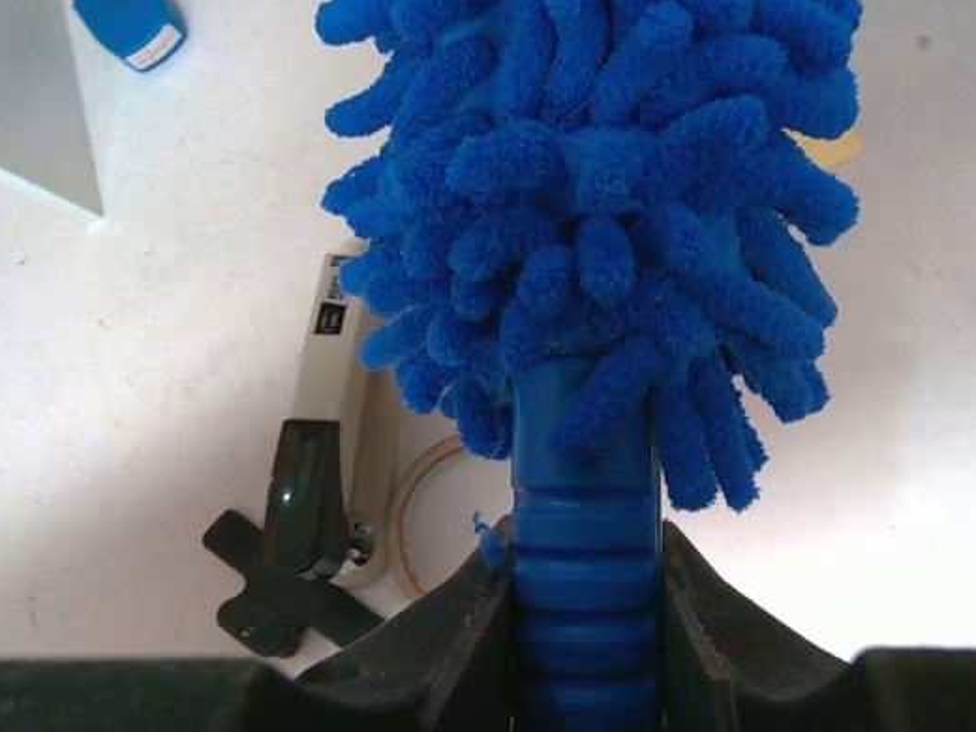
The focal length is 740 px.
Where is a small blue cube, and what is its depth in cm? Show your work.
Pixel: (141, 29)
Endpoints: (92, 34), (186, 34)
Apparent size = 186 - 92 = 94 px
Actual size ≈ 4.6 cm
Depth = focal length × actual size / apparent size = 740 × 4.6 / 94 = 36.2 cm
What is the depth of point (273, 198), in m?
0.375
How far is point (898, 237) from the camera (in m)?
0.324
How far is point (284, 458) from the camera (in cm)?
30.0
